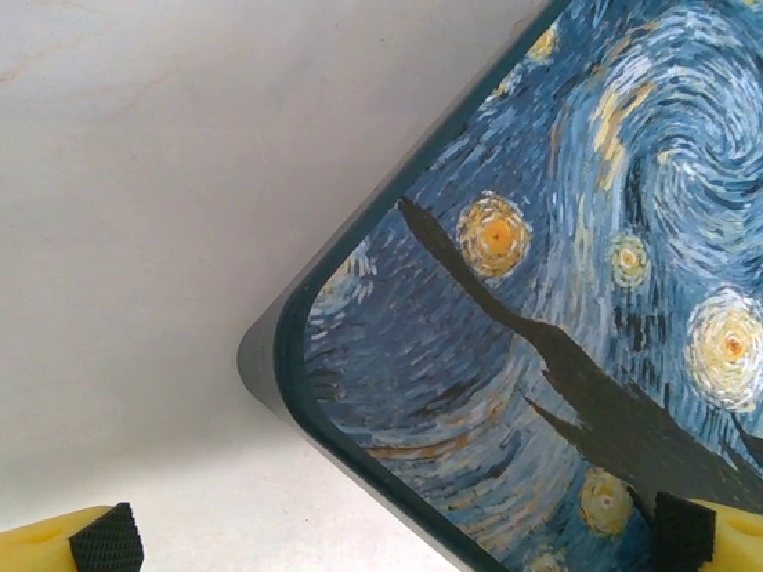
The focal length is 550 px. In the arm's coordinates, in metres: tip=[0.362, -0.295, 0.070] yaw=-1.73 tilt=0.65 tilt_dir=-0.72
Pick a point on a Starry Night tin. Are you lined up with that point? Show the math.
Starry Night tin: at (601, 278)
Going straight down, the gripper lands at: (313, 481)
Offset right in the image ≈ 0.033 m
Offset up in the image ≈ 0.044 m
Image right, in the arm's axes = (cos(yaw), sin(yaw)) = (cos(-1.73), sin(-1.73)) = (-0.159, -0.987)
Image up, in the arm's axes = (-sin(yaw), cos(yaw)) = (0.987, -0.159)
Move = offset right · image right + offset up · image up = 0.033 · (-0.159, -0.987) + 0.044 · (0.987, -0.159) = (0.038, -0.040) m
Goal = tip + move = (0.362, -0.295) + (0.038, -0.040) = (0.400, -0.335) m
Length of the move = √(0.038² + (-0.040)²) = 0.055 m
Lined up (within 0.02 m)? 0.055 ≥ 0.02, so no
